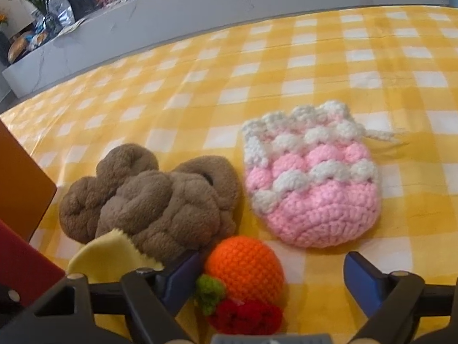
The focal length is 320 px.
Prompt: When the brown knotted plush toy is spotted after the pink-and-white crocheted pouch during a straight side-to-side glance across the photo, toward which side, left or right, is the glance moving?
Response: left

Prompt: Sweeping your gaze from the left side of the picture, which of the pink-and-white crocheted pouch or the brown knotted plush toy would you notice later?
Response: the pink-and-white crocheted pouch

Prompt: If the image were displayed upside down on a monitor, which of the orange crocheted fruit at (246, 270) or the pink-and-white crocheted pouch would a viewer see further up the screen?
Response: the orange crocheted fruit

